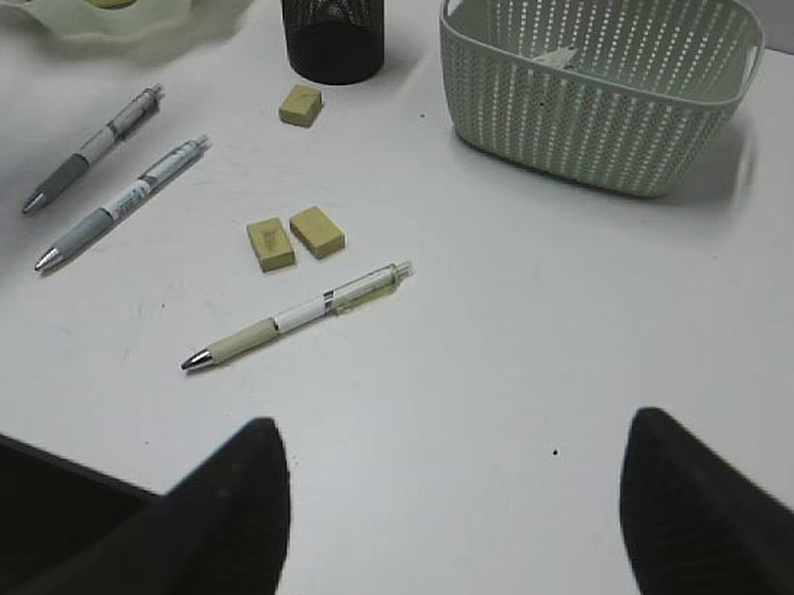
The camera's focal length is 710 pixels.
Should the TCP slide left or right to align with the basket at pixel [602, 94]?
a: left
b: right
b
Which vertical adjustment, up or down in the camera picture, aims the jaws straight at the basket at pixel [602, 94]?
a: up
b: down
a
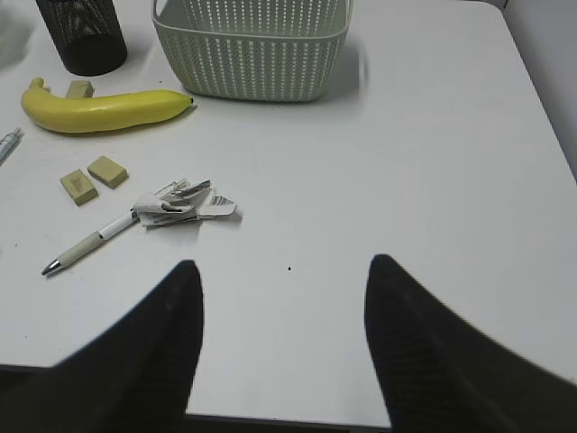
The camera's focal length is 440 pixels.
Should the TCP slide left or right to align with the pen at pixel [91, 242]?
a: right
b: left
b
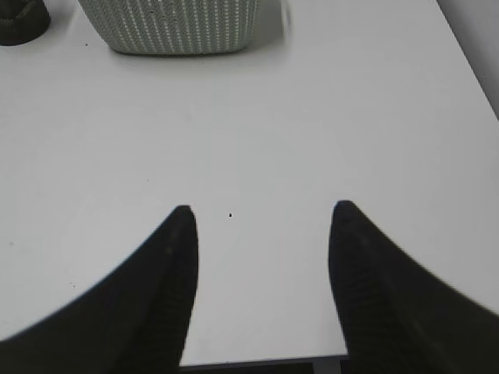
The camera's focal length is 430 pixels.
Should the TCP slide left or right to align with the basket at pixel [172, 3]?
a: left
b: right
a
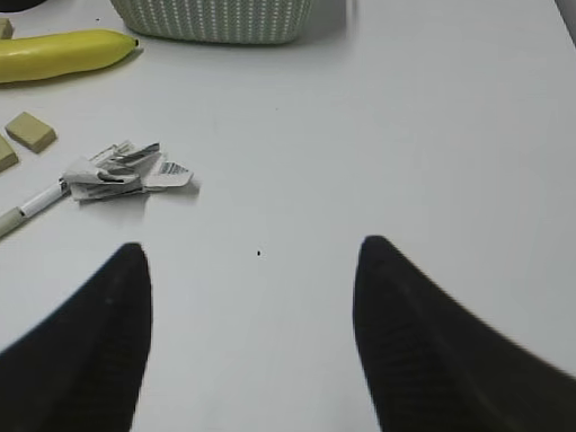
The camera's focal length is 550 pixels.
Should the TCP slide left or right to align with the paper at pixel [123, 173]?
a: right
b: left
b
